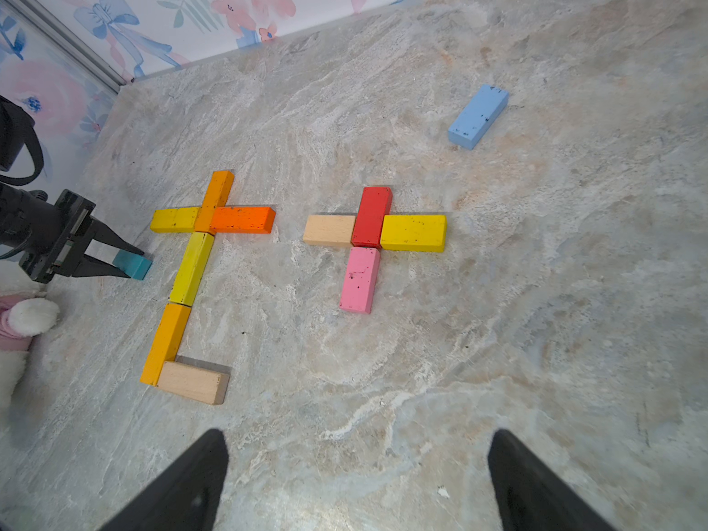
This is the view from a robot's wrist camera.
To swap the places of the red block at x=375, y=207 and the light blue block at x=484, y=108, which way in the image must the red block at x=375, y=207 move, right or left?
Right
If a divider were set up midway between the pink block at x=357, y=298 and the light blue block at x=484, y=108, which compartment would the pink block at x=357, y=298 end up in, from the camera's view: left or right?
Left
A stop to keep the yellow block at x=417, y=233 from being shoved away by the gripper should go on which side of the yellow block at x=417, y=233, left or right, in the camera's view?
Right
